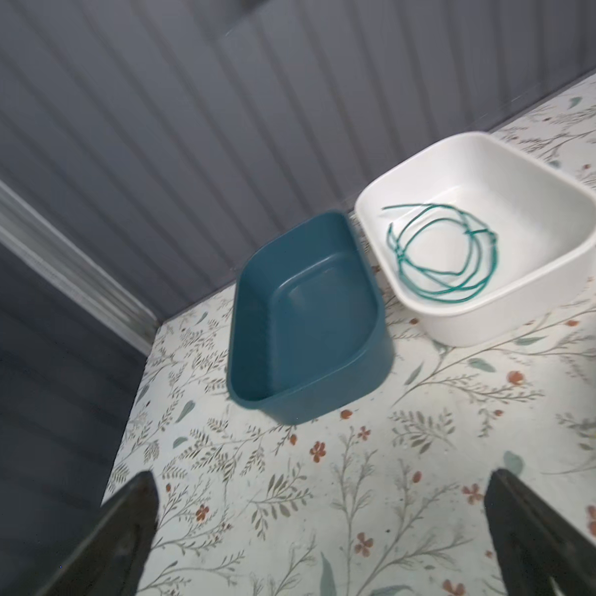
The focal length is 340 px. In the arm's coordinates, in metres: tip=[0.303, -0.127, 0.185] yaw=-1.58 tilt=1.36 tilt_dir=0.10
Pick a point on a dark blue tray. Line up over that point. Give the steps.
Dark blue tray: pixel (312, 348)
Spot straight below the gripper: below the image
Gap right in the image: about -0.091 m
Gap up in the image: about 0.215 m
Image right, in the arm's axes = (cos(yaw), sin(yaw)) = (cos(-1.58), sin(-1.58)) = (-0.009, -1.000)
Image up, in the arm's axes = (-sin(yaw), cos(yaw)) = (1.000, -0.009)
Move = gap right * image right + gap up * image up = -0.091 * (-0.009, -1.000) + 0.215 * (1.000, -0.009) = (0.216, 0.089) m
Goal = tip + move = (0.303, -0.127) + (0.216, 0.089) = (0.519, -0.038) m
Distance to move = sqrt(0.216^2 + 0.089^2) = 0.234 m
Lined up already (within 0.02 m)? 0.234 >= 0.02, so no
